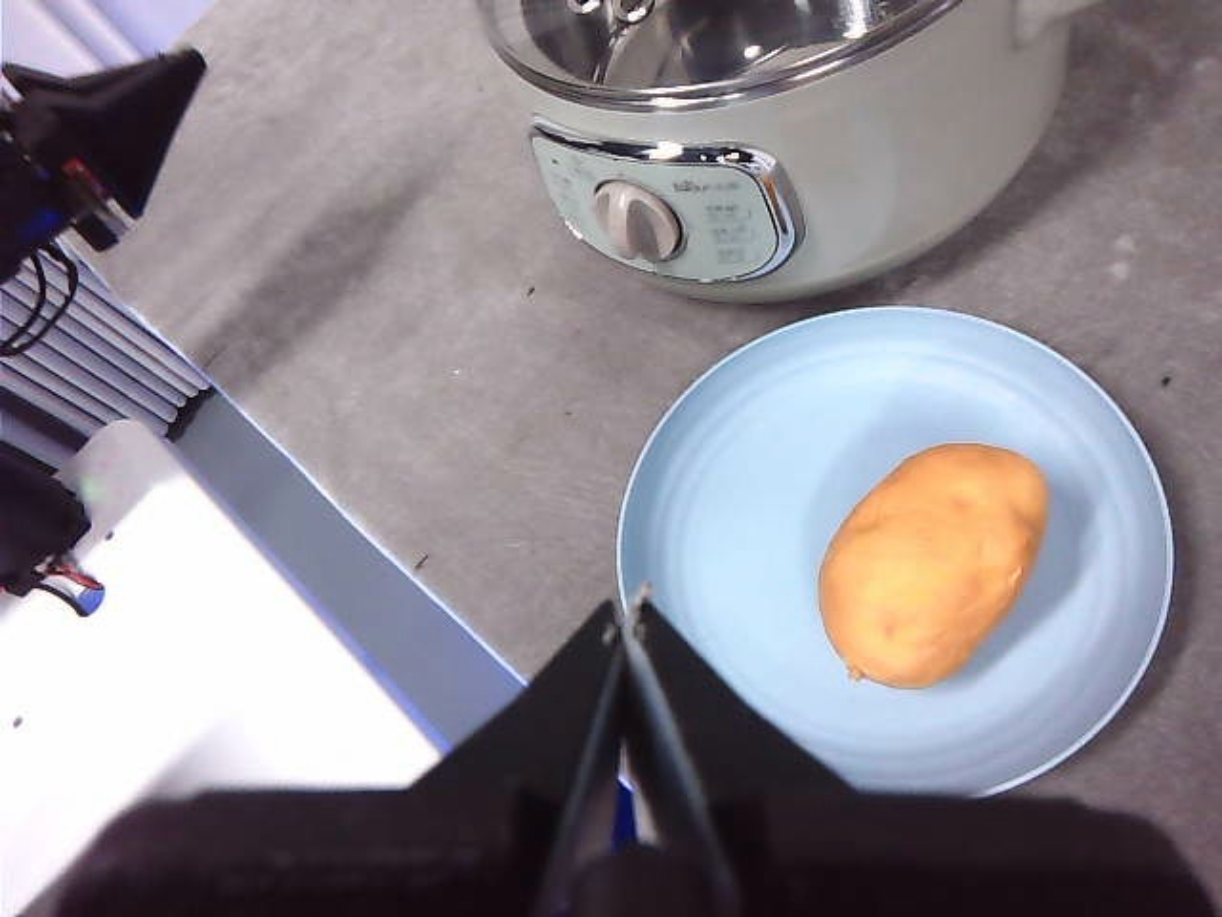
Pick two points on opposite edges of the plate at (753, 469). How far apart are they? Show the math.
Physical size ~ 19.7 cm
Edge pixels: (713, 369), (1118, 706)
Size in pixels = sqrt((1118 - 713)**2 + (706 - 369)**2) = 527 px
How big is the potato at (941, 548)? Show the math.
Physical size ~ 9.1 cm
Edge pixels: (847, 659), (1020, 455)
Size in pixels = sqrt((1020 - 847)**2 + (659 - 455)**2) = 267 px
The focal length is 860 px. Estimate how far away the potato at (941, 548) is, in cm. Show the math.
Depth = focal length * physical size / size in pixels = 860 * 9.1 / 267 = 29.3 cm
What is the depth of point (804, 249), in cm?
35.1
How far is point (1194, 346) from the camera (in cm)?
34.2
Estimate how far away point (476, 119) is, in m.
0.546
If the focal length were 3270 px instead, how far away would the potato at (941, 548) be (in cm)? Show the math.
Depth = focal length * physical size / size in pixels = 3270 * 9.1 / 267 = 111.4 cm
